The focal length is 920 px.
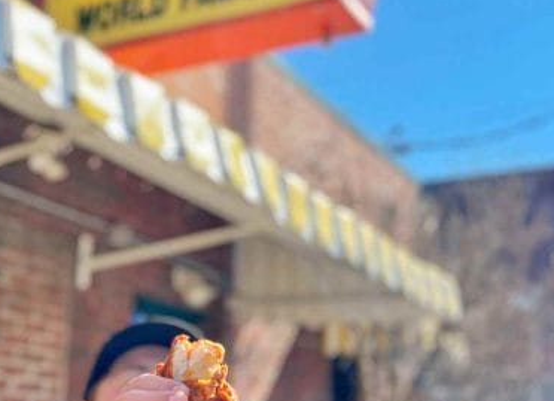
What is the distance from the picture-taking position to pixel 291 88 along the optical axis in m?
8.48

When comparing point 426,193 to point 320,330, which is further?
point 426,193

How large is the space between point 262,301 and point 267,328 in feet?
2.83

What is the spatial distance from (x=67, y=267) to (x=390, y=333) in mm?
3796

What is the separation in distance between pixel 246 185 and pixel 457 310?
11.2 feet

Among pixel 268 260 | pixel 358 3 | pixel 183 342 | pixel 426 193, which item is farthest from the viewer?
pixel 426 193

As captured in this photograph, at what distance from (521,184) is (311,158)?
3964mm

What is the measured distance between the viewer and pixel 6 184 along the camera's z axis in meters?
4.74

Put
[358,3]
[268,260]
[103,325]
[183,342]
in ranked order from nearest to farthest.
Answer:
1. [183,342]
2. [358,3]
3. [103,325]
4. [268,260]

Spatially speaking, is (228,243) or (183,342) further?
(228,243)

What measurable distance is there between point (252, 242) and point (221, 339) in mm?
771

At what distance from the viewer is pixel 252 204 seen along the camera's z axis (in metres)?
4.56

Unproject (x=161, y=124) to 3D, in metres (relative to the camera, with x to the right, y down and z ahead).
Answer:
(-0.47, -0.30, 3.74)

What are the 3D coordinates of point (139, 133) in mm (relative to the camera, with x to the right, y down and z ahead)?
(-531, -255, 3559)

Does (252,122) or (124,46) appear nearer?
(124,46)

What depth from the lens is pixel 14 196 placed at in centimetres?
478

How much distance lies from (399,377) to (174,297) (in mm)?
2823

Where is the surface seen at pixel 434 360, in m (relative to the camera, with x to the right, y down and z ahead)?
(1.48, 1.50, 8.60)

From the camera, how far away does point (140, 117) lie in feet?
11.8

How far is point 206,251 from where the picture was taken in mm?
6758

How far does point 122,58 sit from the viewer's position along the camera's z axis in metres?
4.80

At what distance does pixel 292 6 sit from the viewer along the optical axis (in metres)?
4.50

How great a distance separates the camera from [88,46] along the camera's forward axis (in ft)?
11.5
